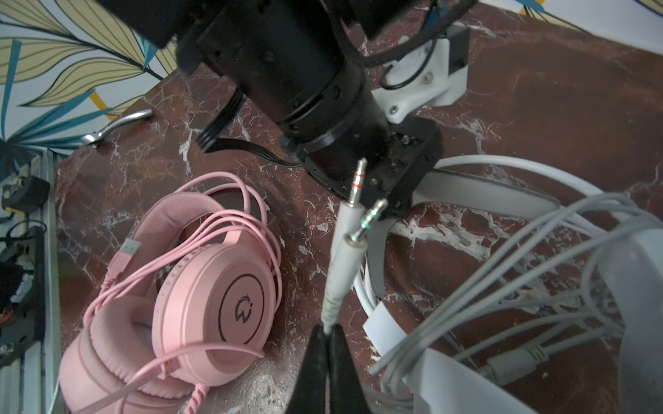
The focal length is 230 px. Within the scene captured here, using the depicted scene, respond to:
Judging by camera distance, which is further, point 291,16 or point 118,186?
point 118,186

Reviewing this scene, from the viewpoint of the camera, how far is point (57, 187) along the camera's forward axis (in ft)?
1.452

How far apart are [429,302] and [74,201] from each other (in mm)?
576

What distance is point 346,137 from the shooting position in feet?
0.445

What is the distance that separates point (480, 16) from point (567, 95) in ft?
0.520

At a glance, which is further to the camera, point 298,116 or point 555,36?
point 555,36

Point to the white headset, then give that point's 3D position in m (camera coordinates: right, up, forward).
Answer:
(484, 193), at (0.121, 0.006, 0.177)

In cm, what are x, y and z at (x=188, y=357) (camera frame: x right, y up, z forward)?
(-8.7, -9.2, 14.8)

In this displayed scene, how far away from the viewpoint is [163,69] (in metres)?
0.541

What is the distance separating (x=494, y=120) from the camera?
254 millimetres

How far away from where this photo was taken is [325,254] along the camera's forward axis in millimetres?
247

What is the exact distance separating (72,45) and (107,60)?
0.049 metres

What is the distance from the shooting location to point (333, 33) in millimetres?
106

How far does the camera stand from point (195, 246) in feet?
0.676

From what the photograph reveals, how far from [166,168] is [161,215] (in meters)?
0.129

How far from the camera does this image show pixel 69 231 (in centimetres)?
38.1

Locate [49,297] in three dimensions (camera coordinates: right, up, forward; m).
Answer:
(-0.390, -0.126, 0.329)

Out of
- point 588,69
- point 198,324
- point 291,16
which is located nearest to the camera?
point 291,16

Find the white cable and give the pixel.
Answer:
[335,286]
